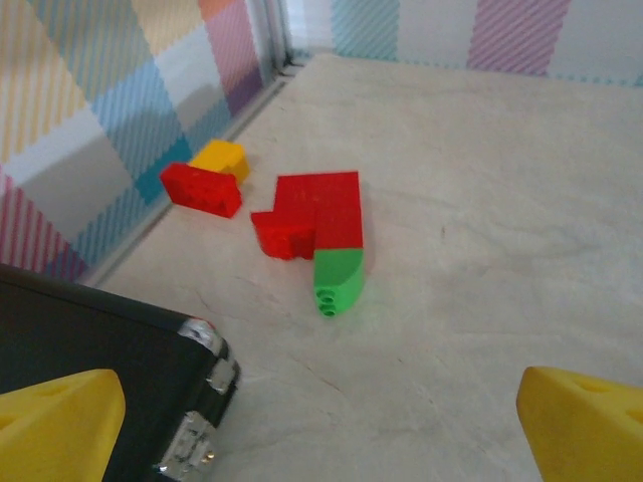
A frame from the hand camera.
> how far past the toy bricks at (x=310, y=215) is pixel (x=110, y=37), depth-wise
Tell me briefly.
by 0.059 metres
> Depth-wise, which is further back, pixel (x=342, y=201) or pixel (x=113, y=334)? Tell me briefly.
Looks like pixel (x=342, y=201).
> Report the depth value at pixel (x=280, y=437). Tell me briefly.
I'd estimate 0.212 metres.
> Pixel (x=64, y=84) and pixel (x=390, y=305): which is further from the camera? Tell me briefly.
That's pixel (x=64, y=84).
